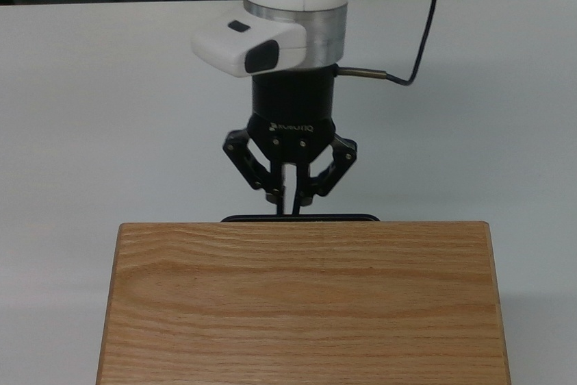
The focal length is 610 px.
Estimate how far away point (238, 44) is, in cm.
46.0
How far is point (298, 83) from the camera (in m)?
0.51
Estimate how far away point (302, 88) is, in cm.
51.6
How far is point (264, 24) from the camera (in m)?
0.47
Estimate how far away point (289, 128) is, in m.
0.56
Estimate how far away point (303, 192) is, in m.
0.60
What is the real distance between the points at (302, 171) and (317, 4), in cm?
16.4
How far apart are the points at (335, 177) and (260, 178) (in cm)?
7.5
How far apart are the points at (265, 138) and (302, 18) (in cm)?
13.2
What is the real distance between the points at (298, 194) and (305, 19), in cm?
18.3
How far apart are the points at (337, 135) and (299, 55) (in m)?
0.11
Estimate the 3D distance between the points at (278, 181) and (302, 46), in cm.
15.2
